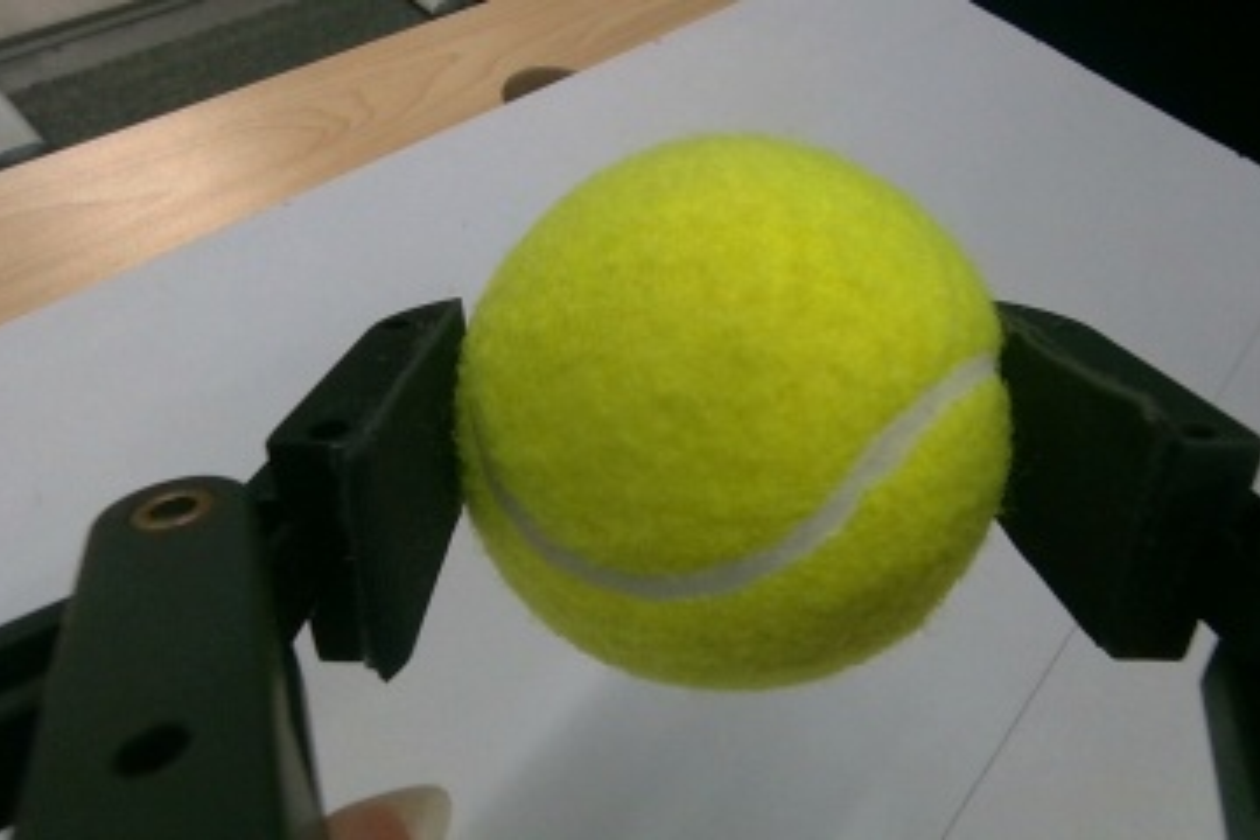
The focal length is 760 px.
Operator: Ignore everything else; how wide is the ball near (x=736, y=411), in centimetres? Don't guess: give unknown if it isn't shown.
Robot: 5.5
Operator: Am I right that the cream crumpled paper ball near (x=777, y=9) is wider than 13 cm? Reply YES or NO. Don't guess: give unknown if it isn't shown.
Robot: unknown
